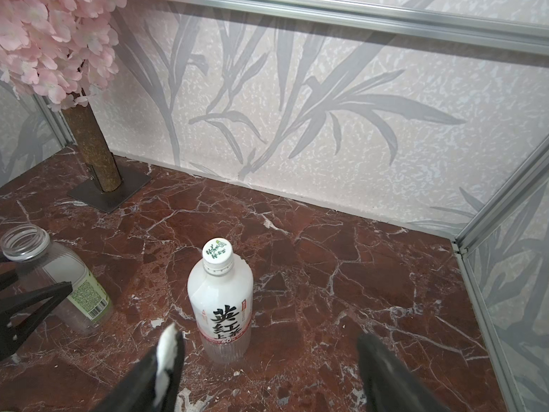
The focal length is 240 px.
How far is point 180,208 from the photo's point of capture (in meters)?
0.585

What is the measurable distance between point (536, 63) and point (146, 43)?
73.1cm

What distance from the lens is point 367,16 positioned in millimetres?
388

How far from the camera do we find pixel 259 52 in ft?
1.592

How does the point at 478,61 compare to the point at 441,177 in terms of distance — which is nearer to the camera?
the point at 478,61

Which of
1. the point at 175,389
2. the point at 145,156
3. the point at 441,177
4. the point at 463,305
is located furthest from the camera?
the point at 145,156

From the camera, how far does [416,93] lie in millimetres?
467

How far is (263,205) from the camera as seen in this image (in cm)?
62.0

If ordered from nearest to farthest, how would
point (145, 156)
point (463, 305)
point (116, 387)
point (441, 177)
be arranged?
point (116, 387)
point (463, 305)
point (441, 177)
point (145, 156)

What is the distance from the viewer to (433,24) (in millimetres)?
376

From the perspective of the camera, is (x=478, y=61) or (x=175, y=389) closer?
(x=175, y=389)

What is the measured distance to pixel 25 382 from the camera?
1.081 feet

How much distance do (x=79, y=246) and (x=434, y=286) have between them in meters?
0.746

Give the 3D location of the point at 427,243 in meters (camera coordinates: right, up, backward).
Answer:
(0.365, -0.084, -0.582)

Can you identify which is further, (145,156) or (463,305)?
(145,156)

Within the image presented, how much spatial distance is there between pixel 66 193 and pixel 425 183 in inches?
34.44

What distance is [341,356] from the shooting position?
396 millimetres

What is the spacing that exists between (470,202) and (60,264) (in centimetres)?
78.9

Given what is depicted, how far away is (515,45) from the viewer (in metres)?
0.368

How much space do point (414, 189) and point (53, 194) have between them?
89.0 cm

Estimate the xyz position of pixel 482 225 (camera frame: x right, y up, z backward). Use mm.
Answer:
(484, -44, -571)

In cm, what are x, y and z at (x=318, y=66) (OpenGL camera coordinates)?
(8.6, 25.8, -47.7)

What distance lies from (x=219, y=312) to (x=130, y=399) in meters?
0.197
